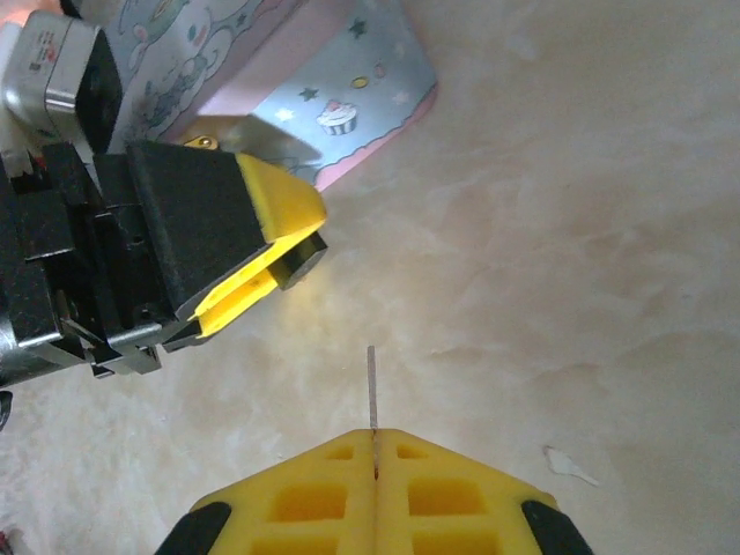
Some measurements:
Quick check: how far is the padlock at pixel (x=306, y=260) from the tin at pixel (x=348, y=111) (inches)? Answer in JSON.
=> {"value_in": 2.4}
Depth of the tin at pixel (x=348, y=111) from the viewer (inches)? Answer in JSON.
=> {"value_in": 7.0}
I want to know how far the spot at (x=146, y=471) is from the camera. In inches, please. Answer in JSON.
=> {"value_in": 10.8}
